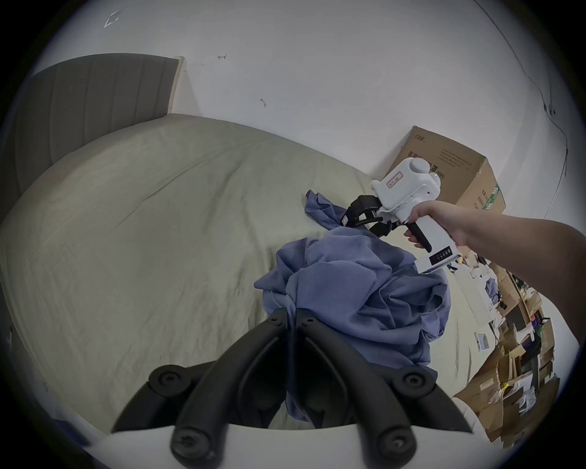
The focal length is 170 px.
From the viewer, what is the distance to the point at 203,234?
22.0cm

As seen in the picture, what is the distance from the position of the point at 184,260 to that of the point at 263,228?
13.1cm

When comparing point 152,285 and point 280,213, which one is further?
point 280,213

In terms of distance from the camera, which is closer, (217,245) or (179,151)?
(217,245)

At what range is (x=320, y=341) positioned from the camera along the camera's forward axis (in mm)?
70

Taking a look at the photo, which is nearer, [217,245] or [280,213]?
[217,245]

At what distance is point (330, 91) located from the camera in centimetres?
74.2

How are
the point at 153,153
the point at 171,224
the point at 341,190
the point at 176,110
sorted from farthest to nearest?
the point at 176,110
the point at 341,190
the point at 153,153
the point at 171,224

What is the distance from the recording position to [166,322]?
0.414 ft

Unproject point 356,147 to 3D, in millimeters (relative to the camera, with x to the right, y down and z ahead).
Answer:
(402, -557, 971)

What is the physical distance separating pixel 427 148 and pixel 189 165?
113.3cm

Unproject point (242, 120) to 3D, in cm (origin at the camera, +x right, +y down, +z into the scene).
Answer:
(-30.0, -67.5, 84.5)

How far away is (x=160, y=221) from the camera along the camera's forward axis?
204 millimetres

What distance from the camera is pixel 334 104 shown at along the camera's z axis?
0.796m

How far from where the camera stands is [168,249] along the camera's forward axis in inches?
7.16

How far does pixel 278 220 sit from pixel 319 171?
0.414 m

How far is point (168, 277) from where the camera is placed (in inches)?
6.25

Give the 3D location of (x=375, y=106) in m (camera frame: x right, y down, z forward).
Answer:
(0.497, -0.777, 0.781)

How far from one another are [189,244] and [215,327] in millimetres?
114

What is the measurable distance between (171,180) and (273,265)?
260mm

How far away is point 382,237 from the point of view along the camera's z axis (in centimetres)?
42.4

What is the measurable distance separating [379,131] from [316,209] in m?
0.942

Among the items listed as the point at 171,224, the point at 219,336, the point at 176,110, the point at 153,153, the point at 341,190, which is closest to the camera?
the point at 219,336
